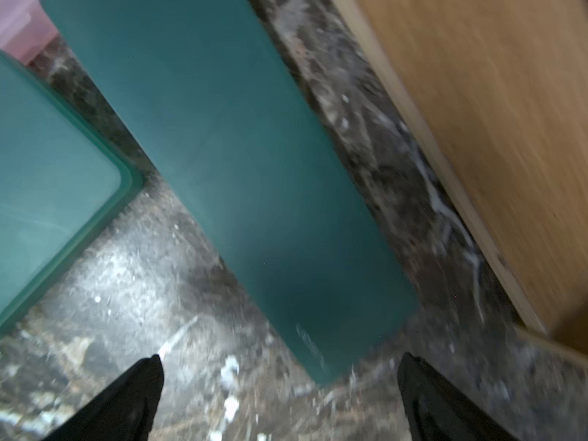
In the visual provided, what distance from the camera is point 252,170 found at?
0.11 metres

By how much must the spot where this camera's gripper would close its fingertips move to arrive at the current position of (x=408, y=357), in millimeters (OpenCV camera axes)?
(47, -6, -2)

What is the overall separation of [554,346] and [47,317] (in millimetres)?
287

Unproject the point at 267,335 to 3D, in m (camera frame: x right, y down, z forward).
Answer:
(-0.016, 0.063, 0.145)

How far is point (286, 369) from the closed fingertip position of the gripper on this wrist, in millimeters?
63

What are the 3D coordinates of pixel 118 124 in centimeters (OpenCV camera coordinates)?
(-9.0, -4.6, 12.0)

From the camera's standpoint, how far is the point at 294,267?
11.7cm

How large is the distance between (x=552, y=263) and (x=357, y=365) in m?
0.13

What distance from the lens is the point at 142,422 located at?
79mm

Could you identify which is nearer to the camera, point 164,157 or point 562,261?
point 164,157

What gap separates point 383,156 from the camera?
152 millimetres

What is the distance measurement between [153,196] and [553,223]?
0.23m

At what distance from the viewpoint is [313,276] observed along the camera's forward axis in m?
0.12

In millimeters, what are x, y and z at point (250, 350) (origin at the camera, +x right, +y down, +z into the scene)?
(-26, 71, 143)

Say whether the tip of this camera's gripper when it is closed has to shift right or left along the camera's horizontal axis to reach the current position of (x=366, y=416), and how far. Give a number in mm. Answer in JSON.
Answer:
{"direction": "right", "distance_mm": 52}

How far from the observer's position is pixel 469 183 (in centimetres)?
14.1

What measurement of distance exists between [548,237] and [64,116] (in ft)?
0.83

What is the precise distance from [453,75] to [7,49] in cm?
21.7

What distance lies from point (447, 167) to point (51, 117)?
0.19 meters

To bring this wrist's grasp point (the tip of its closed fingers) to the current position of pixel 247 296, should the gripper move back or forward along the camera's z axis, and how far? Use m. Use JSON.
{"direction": "forward", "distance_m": 0.046}

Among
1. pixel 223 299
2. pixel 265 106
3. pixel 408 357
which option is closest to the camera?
pixel 408 357

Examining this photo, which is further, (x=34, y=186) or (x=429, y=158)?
(x=429, y=158)

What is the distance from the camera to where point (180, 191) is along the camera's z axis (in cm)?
10.6

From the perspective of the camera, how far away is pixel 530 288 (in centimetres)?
15.4

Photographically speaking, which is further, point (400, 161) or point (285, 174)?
point (400, 161)

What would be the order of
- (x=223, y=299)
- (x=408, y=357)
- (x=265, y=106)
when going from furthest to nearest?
(x=223, y=299)
(x=265, y=106)
(x=408, y=357)

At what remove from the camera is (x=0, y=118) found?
0.297 feet
